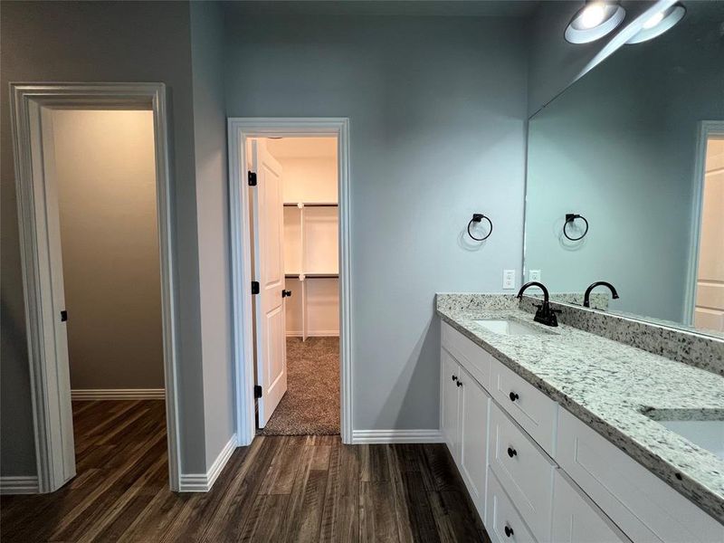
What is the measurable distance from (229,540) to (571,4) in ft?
10.2

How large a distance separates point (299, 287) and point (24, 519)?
312 cm

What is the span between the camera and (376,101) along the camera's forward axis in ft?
5.94

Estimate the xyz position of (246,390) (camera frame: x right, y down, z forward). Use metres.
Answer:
(-0.78, 0.80, 1.87)

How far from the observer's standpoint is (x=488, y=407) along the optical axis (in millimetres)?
1186

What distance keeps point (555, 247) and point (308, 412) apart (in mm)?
2125

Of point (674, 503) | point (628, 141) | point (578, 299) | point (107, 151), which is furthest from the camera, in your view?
point (107, 151)

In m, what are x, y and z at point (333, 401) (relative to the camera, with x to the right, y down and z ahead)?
(-0.25, 1.13, 2.42)

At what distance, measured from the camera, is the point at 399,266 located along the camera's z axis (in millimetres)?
1866

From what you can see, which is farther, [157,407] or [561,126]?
[157,407]

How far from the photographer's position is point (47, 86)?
4.59 feet

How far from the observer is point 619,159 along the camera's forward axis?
1.32 meters

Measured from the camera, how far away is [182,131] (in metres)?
1.42

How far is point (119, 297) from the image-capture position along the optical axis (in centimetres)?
241

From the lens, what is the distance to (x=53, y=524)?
1.33 metres

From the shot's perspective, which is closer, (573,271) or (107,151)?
(573,271)

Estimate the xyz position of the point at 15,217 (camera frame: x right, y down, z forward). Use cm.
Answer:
(-177, -28, 143)

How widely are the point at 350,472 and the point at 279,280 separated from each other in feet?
4.86

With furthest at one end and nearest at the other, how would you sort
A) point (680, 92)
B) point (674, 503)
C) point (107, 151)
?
point (107, 151), point (680, 92), point (674, 503)

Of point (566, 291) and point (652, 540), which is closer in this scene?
point (652, 540)

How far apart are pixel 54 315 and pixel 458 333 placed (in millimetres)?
2179

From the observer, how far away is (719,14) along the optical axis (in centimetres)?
92

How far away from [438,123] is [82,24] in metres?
1.97
